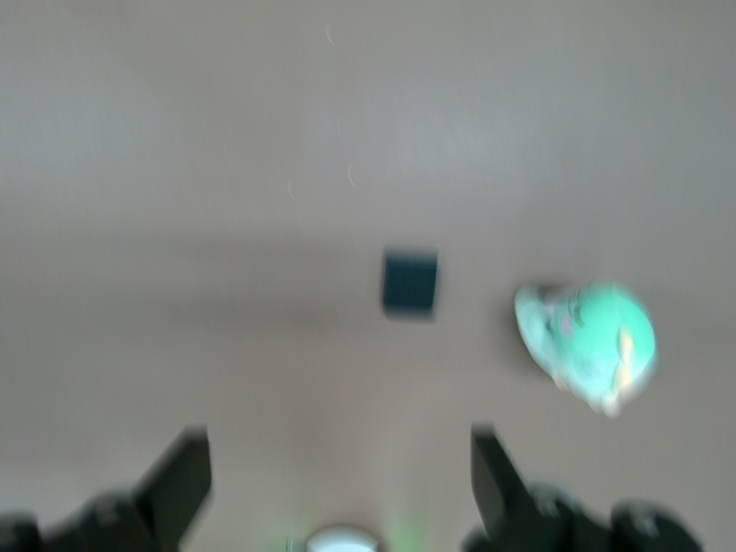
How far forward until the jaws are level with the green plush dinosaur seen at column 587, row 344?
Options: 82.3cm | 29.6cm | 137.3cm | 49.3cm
29.6cm
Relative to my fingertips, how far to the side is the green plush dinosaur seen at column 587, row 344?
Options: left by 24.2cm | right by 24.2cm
right by 24.2cm
